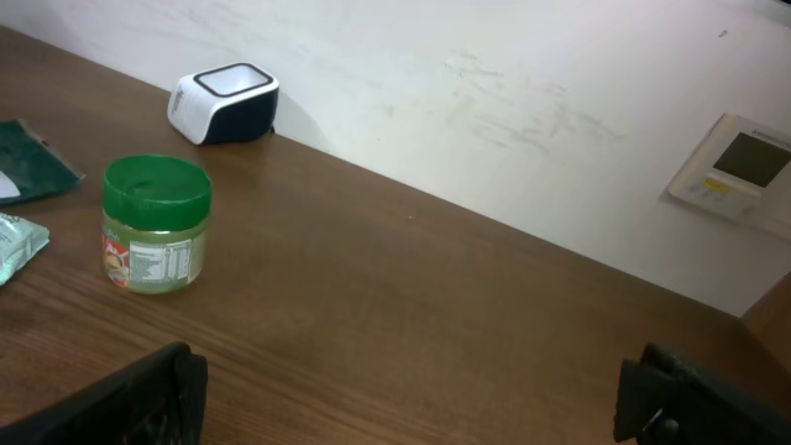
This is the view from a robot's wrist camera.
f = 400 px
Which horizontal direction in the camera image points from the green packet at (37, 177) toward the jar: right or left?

right

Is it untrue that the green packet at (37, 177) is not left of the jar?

yes

